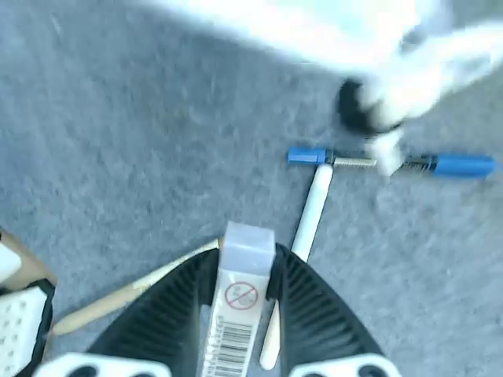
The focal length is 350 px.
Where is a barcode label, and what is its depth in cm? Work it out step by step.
Location: (240, 311)
Edges: (210, 322), (256, 330)
Apparent span = sqrt((256 - 210)**2 + (330 - 322)**2) = 47 px
True span ~ 1.7 cm
Depth = focal length * true span / apparent span = 350 * 1.7 / 47 = 12.7 cm
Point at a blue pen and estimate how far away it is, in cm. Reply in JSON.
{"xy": [462, 166], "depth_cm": 24.0}
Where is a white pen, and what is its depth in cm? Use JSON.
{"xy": [305, 227], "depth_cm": 24.1}
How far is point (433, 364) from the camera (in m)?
0.26
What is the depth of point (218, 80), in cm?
24.2
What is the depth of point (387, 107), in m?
0.25
